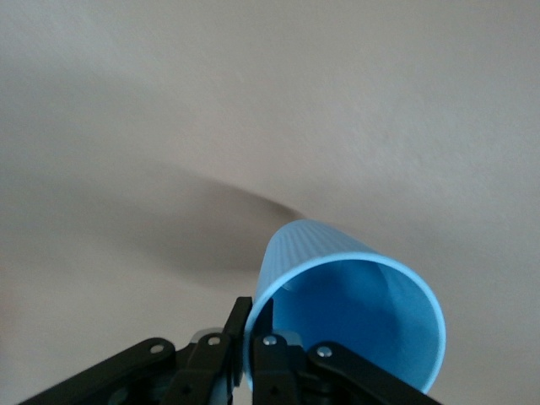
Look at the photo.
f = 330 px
How far away does the spot at (x=202, y=369) sit from the point where this was shot? In m, please. Round it.

Depth: 0.10 meters.

Please determine whether the spot at (x=342, y=364) is closer to the camera than the spot at (x=49, y=51). Reply YES or NO.

YES

farther from camera: the spot at (x=40, y=153) or the spot at (x=68, y=359)?

The spot at (x=68, y=359).

How far is the spot at (x=264, y=320) from where the picture was taken? In m, please. Round it.

The depth is 0.14 meters.

Could you estimate how far the spot at (x=487, y=100) is from the camera? In m, please. Round it.

It's roughly 0.24 meters from the lens.

